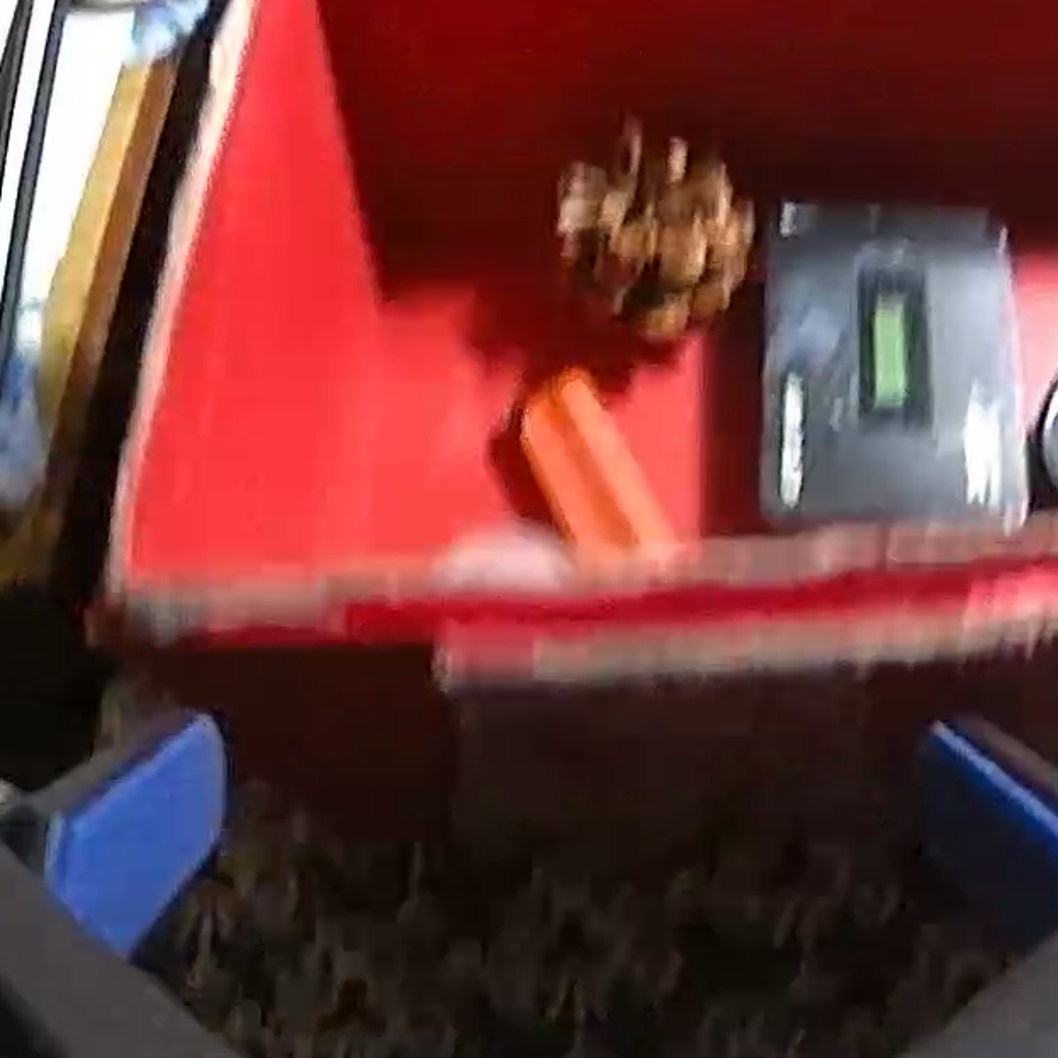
Compared with the small green screen, the pine cone sits to the left in the photo.
To place the pine cone at the red open box at (262,311), the robot would have to move it horizontally to the left in the image.
